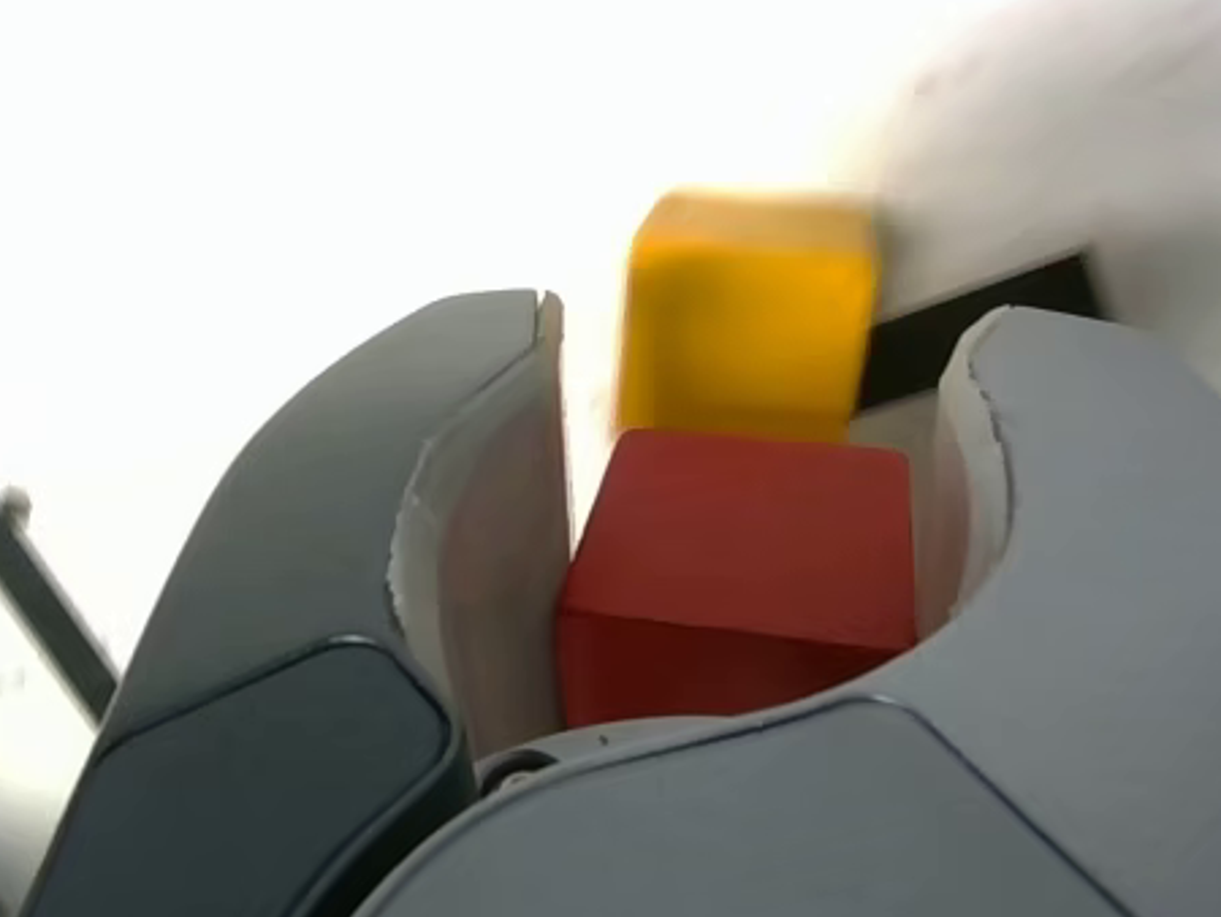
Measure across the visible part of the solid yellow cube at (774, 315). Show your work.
Actual size ≈ 4.0 cm
Endpoints: (627, 305), (868, 322)
Size in pixels = √((868 - 627)² + (322 - 305)²) = 242 px
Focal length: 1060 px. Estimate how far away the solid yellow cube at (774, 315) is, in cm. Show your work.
Depth = focal length · actual size / size in pixels = 1060 · 4.0 / 242 = 17.5 cm
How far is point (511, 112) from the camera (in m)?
0.212
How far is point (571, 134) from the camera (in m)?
0.211
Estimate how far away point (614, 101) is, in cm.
20.7
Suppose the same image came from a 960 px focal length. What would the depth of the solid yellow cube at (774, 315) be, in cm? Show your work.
Depth = focal length · actual size / size in pixels = 960 · 4.0 / 242 = 15.9 cm
